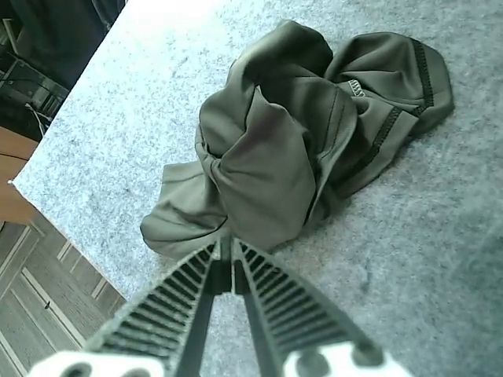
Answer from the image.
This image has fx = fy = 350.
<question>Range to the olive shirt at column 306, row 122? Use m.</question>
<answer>Roughly 0.242 metres.</answer>
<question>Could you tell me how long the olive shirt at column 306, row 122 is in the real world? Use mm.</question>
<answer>Roughly 253 millimetres.</answer>
